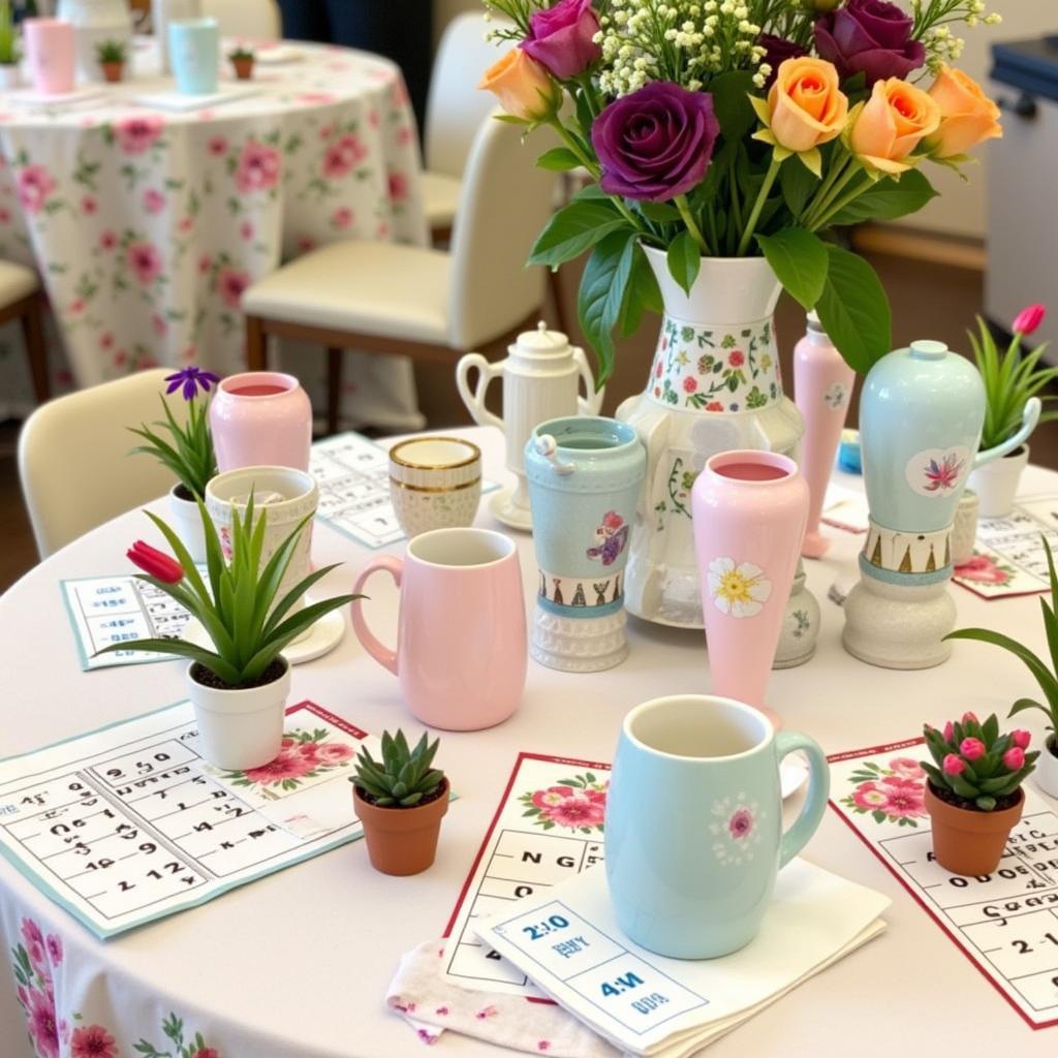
Comparing the light blue cup at (702, 822) with pixel (596, 624), the nearer to the camera is the light blue cup at (702, 822).
Subtracting the depth of the pink ceramic mug at (454, 626) from that of the white teapot at (528, 401) gives 0.3 metres.
The camera is separated from the floral pattern vase at (699, 419) by 1.4 metres.
